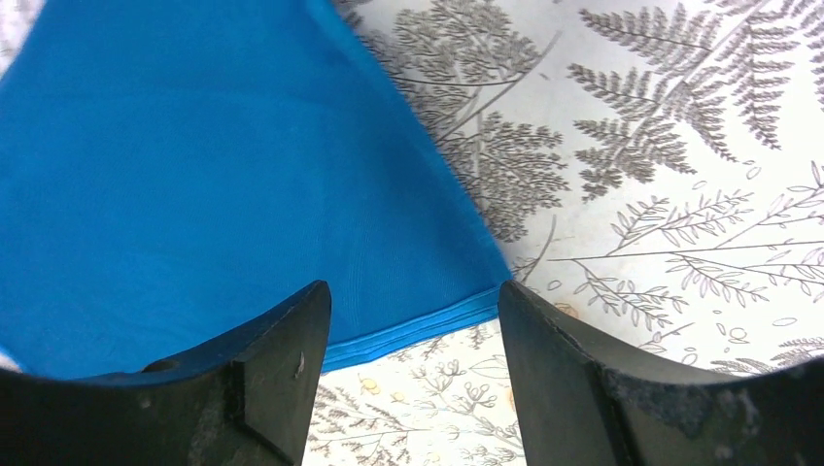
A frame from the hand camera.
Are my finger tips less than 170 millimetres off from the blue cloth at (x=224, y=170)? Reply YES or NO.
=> YES
